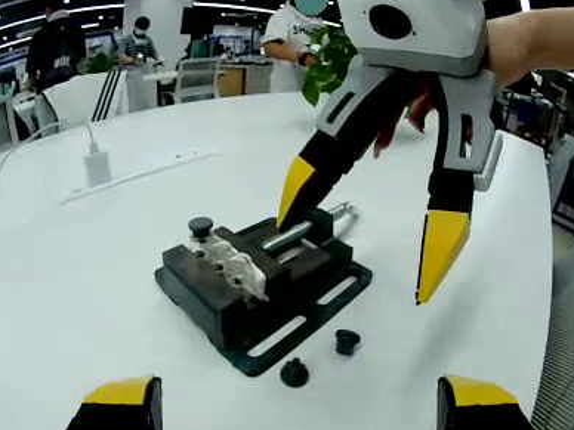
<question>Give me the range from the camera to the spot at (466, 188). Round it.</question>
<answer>The depth is 14 cm.</answer>
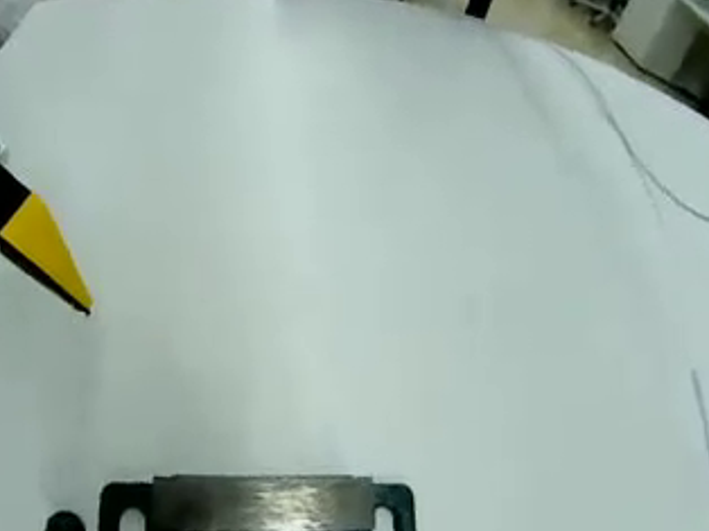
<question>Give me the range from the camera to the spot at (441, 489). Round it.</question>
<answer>The depth is 21 cm.</answer>
